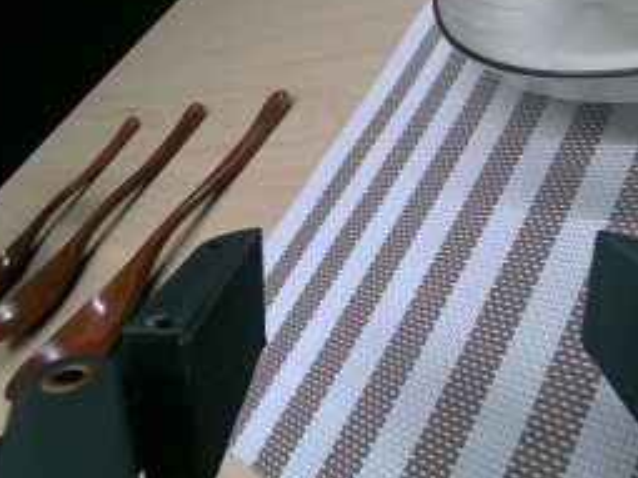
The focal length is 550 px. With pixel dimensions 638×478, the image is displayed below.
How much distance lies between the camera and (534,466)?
10.7 centimetres

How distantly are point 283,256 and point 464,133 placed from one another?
79 millimetres

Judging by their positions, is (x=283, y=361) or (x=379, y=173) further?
(x=379, y=173)

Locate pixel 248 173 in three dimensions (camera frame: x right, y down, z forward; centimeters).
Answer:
(-3.3, -3.2, 26.6)

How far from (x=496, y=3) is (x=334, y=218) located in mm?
97

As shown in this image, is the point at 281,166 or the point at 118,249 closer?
the point at 281,166

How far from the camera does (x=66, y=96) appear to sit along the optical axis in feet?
3.834

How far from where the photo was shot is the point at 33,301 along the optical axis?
300 millimetres

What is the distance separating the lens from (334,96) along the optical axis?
26.3cm

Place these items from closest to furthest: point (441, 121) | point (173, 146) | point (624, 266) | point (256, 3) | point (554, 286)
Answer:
1. point (624, 266)
2. point (554, 286)
3. point (441, 121)
4. point (173, 146)
5. point (256, 3)

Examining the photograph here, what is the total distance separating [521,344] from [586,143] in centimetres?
6.3

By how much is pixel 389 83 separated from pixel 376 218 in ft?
0.264

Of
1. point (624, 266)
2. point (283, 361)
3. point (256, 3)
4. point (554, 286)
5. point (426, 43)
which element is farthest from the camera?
point (256, 3)

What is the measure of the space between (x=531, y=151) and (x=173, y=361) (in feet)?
0.424

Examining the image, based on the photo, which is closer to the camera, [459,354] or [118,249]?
[459,354]

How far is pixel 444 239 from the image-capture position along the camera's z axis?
0.160 meters

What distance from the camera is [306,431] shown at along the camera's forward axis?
0.149 metres

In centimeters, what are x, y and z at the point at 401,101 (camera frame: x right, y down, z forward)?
(3.4, -5.7, 22.2)

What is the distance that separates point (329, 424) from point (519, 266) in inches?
2.57

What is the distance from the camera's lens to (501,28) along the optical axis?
7.11 inches

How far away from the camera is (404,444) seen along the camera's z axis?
0.128 m

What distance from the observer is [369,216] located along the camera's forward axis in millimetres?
189

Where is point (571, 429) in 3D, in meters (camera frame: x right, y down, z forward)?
(0.051, 0.039, 0.106)
